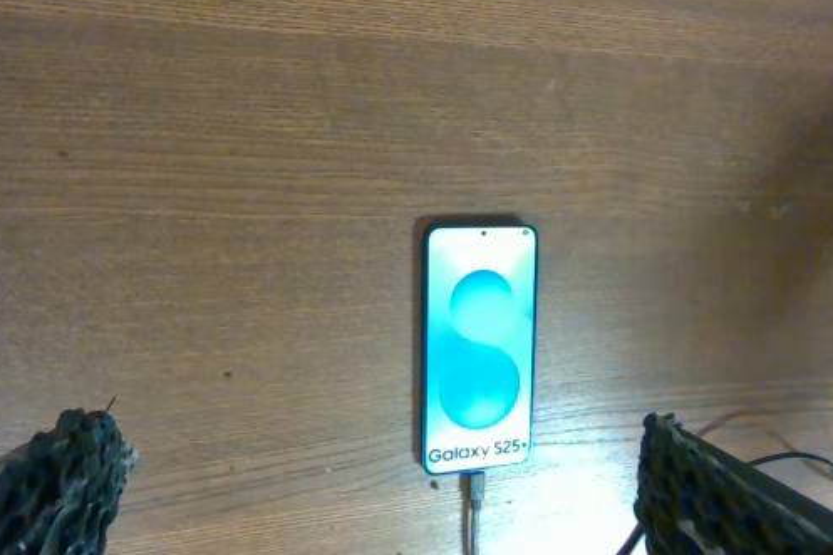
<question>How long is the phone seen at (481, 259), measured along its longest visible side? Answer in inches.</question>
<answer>6 inches, roughly.</answer>
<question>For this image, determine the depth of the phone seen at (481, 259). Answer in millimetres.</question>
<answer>It's about 337 millimetres away.</answer>
